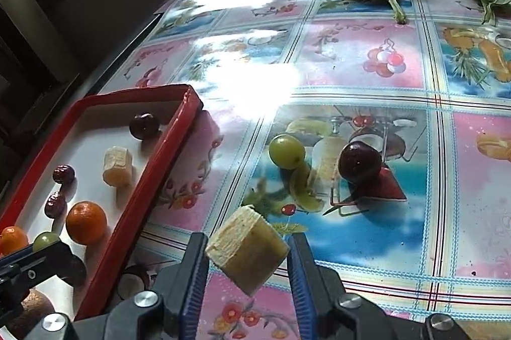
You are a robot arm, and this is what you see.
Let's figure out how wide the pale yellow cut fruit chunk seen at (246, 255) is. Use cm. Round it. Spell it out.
three centimetres

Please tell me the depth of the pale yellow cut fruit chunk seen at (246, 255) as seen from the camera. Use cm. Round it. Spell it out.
eleven centimetres

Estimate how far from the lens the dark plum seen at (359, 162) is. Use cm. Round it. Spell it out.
eighteen centimetres

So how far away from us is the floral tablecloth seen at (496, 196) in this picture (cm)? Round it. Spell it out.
fifteen centimetres

